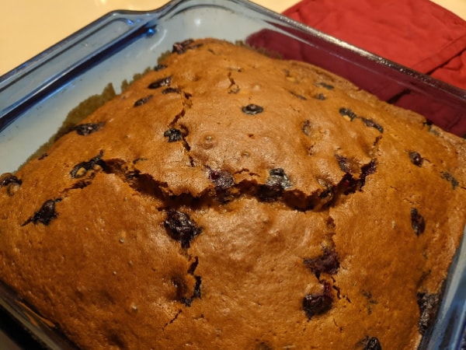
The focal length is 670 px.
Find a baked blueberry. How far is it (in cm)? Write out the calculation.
Position in the image: (427, 309)
Edge pixels: (422, 334), (429, 294)
Size in pixels = √((429 − 422)² + (334 − 294)²) = 41 px
True size ≈ 1.7 cm
Distance = focal length × true size ÷ size in pixels = 670 × 1.7 ÷ 41 = 27.8 cm
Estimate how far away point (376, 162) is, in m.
0.30
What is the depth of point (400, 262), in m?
0.28
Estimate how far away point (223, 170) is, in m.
0.28
